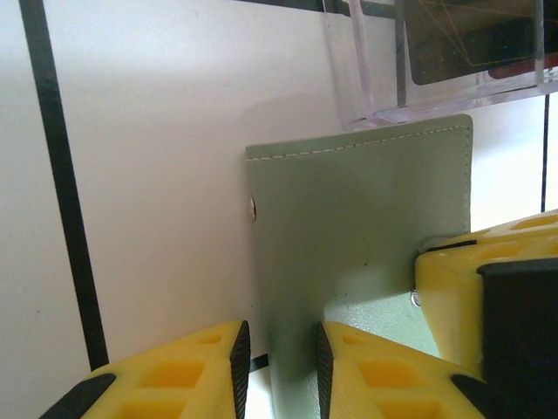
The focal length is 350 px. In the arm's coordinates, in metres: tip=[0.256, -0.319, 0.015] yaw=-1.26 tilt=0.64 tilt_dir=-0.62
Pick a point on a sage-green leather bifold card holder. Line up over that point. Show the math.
Sage-green leather bifold card holder: pixel (350, 204)
Spot straight below the gripper: (282, 337)
Gap right in the image ~ 0.015 m
Gap up in the image ~ 0.036 m
Image right, in the arm's axes = (cos(yaw), sin(yaw)) = (cos(-1.26), sin(-1.26)) = (0.306, -0.952)
Image up, in the arm's axes = (-sin(yaw), cos(yaw)) = (0.952, 0.306)
Move = gap right * image right + gap up * image up = 0.015 * (0.306, -0.952) + 0.036 * (0.952, 0.306) = (0.039, -0.003) m
Goal = tip + move = (0.256, -0.319) + (0.039, -0.003) = (0.295, -0.322) m
Length of the move = sqrt(0.039**2 + (-0.003)**2) = 0.039 m
Already lined up (within 0.02 m)? 0.039 >= 0.02, so no
